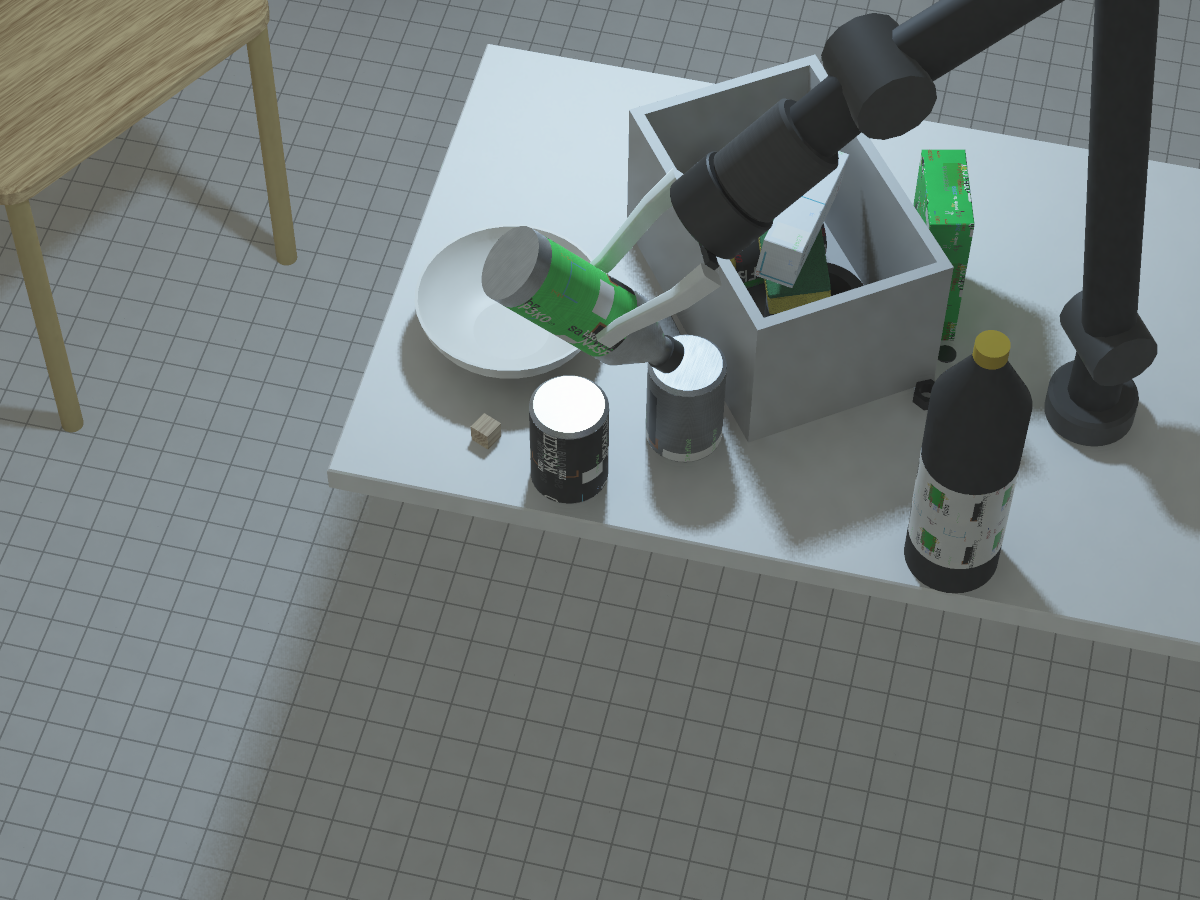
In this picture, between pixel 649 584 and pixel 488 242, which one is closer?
pixel 488 242

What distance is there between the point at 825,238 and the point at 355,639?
0.89 m

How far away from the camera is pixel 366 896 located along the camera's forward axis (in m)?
2.99

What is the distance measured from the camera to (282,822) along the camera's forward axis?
3045 millimetres

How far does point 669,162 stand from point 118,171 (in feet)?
4.40

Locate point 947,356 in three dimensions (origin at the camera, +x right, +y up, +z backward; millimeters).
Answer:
(343, 92, -2607)

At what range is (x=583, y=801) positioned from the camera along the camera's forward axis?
10.051 feet

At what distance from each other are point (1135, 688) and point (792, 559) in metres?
0.85

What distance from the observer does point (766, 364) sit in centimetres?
245.6

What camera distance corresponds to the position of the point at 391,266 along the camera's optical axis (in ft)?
11.65

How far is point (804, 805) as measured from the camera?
3.06m

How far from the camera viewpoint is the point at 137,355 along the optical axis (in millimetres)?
3456

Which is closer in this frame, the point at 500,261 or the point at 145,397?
the point at 500,261

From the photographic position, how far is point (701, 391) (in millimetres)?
2444

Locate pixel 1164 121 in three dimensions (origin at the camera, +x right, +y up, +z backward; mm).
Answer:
(794, 462, -3720)

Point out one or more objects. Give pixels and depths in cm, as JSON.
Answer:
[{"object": "cube", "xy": [486, 431], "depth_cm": 252.5}, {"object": "box", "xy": [798, 230], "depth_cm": 245.2}]

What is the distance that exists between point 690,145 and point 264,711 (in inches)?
36.59

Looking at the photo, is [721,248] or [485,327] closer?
[721,248]
